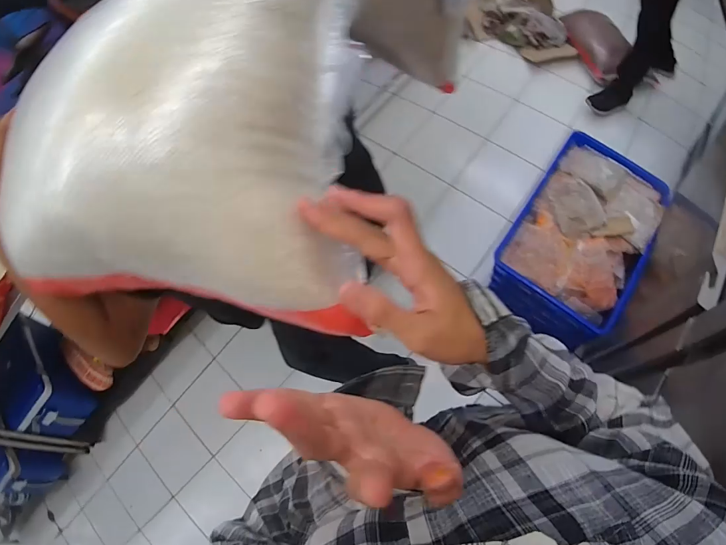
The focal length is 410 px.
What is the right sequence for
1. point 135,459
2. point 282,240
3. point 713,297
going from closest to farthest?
point 282,240
point 713,297
point 135,459

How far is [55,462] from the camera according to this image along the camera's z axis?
1.451m

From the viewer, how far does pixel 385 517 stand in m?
0.269

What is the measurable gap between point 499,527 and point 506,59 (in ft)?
7.000

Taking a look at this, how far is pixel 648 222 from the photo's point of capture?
105.0 centimetres

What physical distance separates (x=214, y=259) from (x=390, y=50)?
484 millimetres

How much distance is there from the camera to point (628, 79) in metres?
1.514

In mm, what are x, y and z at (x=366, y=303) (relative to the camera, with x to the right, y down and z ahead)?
(2, 19, 253)

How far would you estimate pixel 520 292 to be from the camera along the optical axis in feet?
3.872

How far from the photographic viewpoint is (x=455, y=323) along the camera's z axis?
0.267m

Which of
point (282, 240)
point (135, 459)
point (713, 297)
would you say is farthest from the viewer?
point (135, 459)

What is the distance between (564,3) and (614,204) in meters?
1.535

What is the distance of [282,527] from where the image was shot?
0.325m

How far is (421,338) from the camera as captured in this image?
0.257 meters

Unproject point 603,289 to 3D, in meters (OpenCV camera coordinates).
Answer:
(0.709, 0.067, 1.056)

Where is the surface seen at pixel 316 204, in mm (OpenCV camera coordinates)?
(-33, -48, 286)

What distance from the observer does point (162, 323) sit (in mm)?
1409

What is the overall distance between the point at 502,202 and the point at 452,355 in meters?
1.540

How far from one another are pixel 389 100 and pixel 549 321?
1289 mm

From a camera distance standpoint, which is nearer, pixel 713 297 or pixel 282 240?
pixel 282 240

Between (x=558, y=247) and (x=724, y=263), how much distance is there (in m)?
0.612
